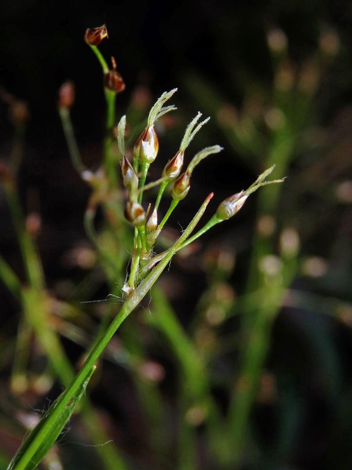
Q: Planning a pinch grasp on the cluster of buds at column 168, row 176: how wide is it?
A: 0.5 inches
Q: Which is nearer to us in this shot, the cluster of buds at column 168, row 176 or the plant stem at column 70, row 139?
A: the cluster of buds
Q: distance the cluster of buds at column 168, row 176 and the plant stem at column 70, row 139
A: 1.0 inches
